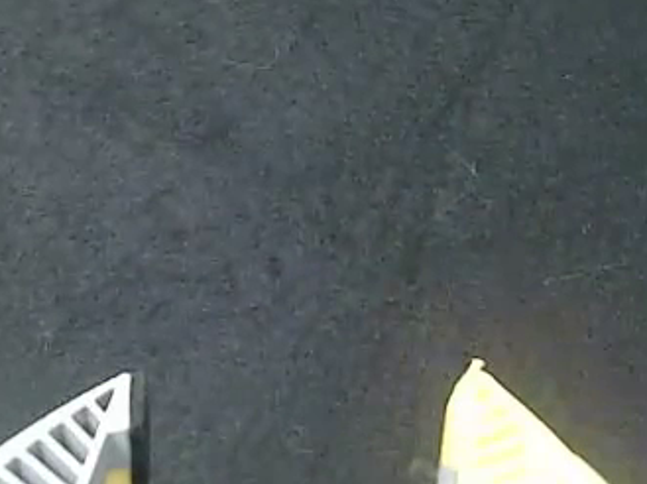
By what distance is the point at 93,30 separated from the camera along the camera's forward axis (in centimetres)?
25.8

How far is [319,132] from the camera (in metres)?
0.255

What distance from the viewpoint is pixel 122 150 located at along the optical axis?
241mm

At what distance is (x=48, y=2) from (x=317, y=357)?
0.134m

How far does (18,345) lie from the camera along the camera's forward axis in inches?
8.28

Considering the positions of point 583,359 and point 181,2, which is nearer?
point 583,359

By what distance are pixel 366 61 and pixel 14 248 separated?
118 millimetres

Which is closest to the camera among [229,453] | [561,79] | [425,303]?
[229,453]

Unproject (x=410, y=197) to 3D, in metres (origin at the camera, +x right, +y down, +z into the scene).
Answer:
(0.023, -0.012, 0.250)

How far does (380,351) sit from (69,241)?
0.084m

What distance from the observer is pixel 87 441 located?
0.107 m

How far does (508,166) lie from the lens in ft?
0.858

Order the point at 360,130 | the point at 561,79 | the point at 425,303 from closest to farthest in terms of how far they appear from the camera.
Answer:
the point at 425,303 → the point at 360,130 → the point at 561,79

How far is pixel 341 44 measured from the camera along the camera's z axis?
272 millimetres

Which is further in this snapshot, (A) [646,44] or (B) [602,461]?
(A) [646,44]

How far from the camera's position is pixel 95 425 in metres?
0.112

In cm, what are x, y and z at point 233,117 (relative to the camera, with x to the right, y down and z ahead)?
(-2.5, -3.5, 25.3)

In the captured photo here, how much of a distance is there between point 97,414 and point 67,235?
123 millimetres

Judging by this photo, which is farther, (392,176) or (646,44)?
(646,44)

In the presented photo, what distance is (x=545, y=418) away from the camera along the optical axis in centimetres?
22.8

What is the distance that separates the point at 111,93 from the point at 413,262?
0.316 ft

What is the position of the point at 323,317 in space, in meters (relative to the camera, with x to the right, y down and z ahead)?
(0.000, 0.019, 0.229)
